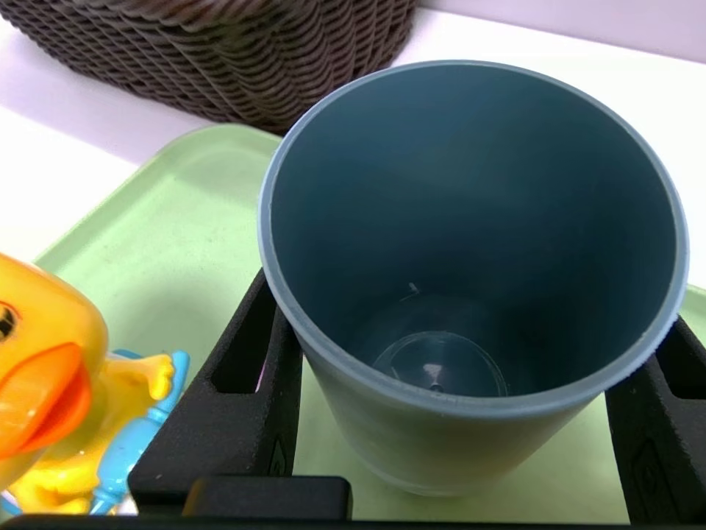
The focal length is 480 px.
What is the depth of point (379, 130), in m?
0.11
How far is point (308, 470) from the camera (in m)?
0.16
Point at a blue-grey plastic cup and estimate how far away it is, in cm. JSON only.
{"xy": [473, 227], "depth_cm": 13.3}
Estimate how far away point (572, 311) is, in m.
0.12
